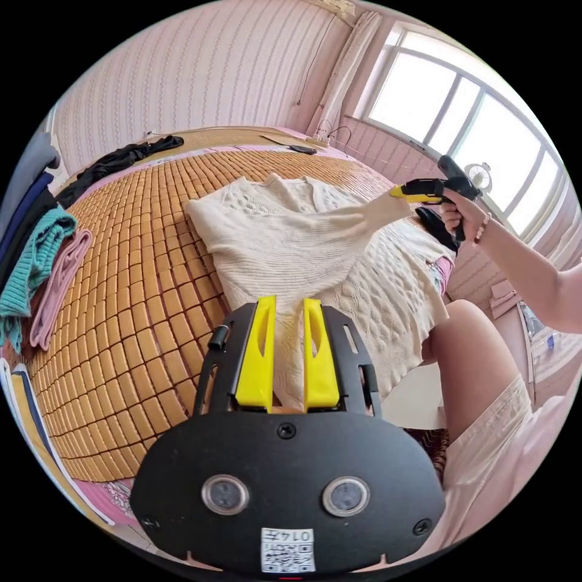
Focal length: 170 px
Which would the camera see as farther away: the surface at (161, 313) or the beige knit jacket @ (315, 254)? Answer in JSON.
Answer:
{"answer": "beige knit jacket @ (315, 254)"}
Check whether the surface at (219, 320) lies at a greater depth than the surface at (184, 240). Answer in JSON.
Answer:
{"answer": false}
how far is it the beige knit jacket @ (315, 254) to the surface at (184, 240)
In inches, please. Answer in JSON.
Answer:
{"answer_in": 11.9}
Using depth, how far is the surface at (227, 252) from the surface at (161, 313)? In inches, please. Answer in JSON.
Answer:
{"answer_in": 6.4}
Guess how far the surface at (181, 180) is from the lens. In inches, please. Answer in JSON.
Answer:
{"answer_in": 18.8}
